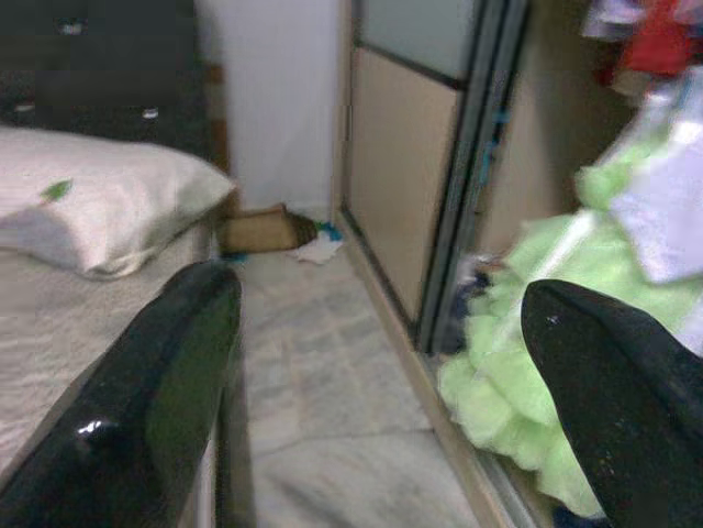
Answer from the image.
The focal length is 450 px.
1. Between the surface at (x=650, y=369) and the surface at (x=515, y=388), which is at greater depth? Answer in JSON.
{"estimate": "surface at (x=515, y=388)"}
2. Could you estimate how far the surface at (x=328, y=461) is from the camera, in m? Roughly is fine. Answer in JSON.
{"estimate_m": 0.93}
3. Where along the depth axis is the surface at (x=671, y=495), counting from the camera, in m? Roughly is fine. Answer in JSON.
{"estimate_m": 0.06}
